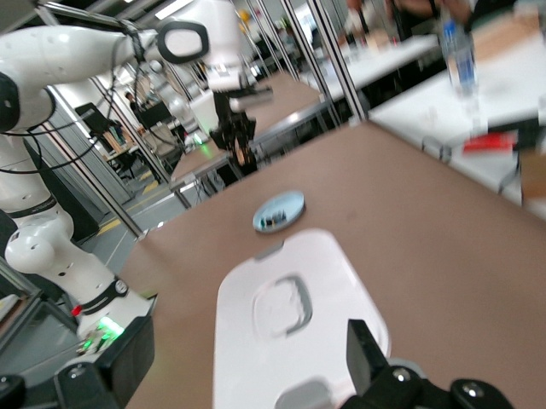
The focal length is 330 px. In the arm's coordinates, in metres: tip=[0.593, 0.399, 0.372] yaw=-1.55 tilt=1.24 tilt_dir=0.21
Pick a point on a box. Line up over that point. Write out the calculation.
Box: pixel (291, 324)
Spot straight below the gripper: below the picture
Error right in the picture: about -0.081 m
Error up in the picture: about 0.218 m
Picture right, in the arm's axes = (cos(yaw), sin(yaw)) = (cos(-1.55), sin(-1.55)) = (0.021, -1.000)
Picture up, in the arm's axes = (-sin(yaw), cos(yaw)) = (1.000, 0.021)
Move = error right * picture right + error up * picture up = -0.081 * (0.021, -1.000) + 0.218 * (1.000, 0.021) = (0.216, 0.086) m
Target = tip + move = (0.593, 0.399) + (0.216, 0.086) = (0.809, 0.485) m
Length of the move = sqrt(0.216^2 + 0.086^2) = 0.232 m
Lined up already (within 0.02 m)? 0.232 >= 0.02, so no
